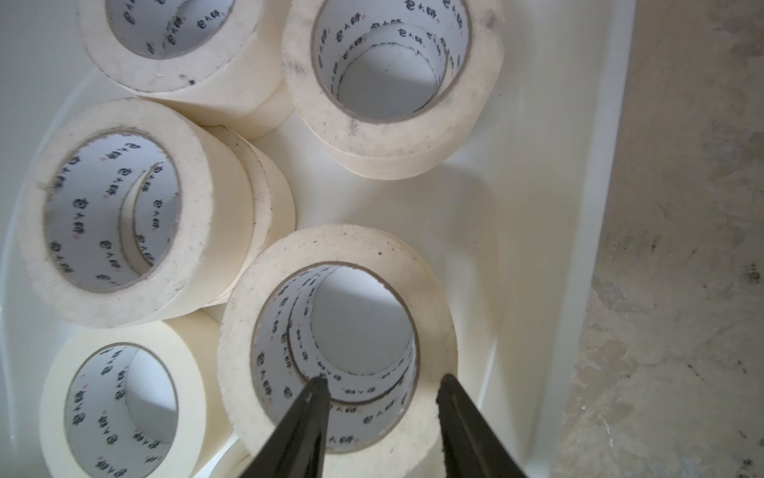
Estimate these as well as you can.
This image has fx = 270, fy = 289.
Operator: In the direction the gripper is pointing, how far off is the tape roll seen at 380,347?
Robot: Roughly 76 millimeters ahead of the tips.
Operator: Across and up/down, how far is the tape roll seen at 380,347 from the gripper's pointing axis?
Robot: Move 1 millimeter to the left and 62 millimeters down.
